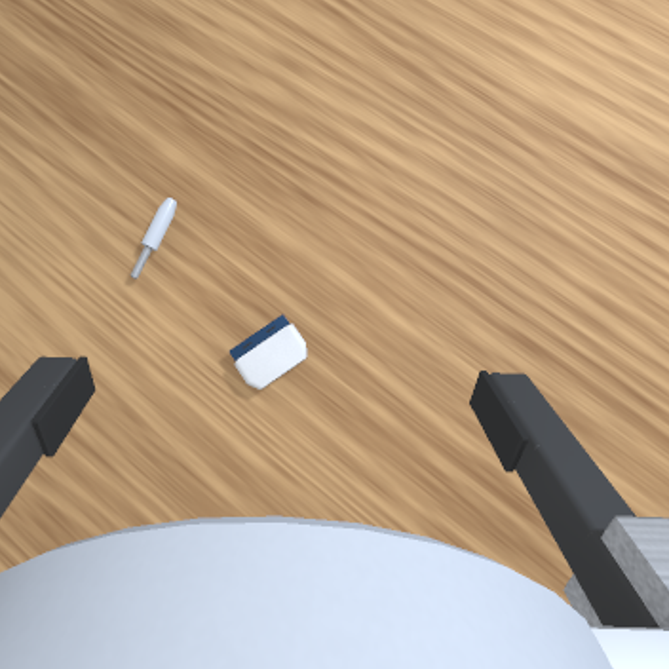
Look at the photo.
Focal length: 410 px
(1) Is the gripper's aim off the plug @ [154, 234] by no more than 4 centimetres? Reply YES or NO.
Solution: NO
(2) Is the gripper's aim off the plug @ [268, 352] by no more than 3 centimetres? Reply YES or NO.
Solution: NO
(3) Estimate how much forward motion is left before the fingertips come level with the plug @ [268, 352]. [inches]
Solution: Approx. 2.7 inches.
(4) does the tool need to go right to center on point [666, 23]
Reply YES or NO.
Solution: YES
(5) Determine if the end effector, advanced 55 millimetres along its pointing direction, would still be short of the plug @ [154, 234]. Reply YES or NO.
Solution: YES
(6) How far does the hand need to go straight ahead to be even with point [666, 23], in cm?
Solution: Around 18.6 centimetres forward.
